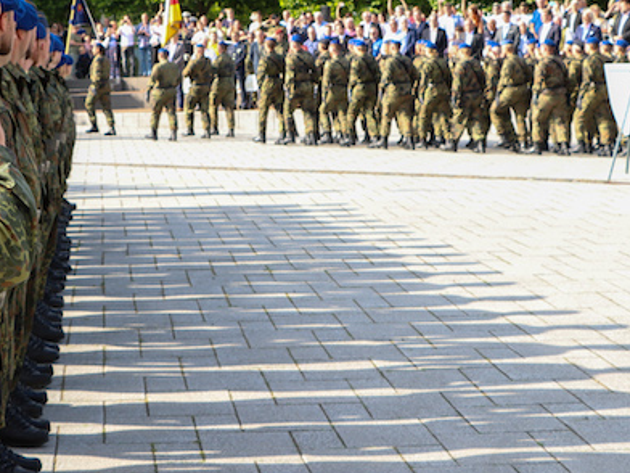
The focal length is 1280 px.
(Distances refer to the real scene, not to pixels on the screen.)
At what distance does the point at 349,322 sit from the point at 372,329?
0.24 m

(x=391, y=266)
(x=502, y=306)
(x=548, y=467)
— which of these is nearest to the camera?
(x=548, y=467)

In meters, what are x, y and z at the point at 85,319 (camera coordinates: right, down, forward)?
(-1.52, 0.55, 8.44)

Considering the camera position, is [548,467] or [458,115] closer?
[548,467]

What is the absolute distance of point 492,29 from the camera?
26.5m

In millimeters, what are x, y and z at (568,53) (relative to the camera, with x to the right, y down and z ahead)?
(4293, -3098, 21668)

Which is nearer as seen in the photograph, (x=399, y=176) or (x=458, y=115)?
(x=399, y=176)

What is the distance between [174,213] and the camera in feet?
46.3

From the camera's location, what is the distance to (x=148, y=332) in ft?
26.4

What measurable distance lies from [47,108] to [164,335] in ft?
5.47

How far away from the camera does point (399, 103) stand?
76.6 feet

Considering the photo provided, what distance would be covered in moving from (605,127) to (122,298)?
14.2 metres

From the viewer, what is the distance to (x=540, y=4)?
2713 centimetres

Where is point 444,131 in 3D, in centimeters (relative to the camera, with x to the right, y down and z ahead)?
(239, -195, 2358)

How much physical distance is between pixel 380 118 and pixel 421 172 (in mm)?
6069

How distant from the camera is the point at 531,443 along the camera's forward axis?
5.70 meters

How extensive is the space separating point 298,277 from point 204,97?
1632cm

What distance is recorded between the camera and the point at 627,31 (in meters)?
23.6

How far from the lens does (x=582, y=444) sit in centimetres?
566

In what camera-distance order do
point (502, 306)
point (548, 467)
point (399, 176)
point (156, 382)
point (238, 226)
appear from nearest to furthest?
1. point (548, 467)
2. point (156, 382)
3. point (502, 306)
4. point (238, 226)
5. point (399, 176)

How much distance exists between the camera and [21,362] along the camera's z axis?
6503 millimetres

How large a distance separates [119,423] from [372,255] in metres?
5.23

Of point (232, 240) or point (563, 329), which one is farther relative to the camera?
point (232, 240)
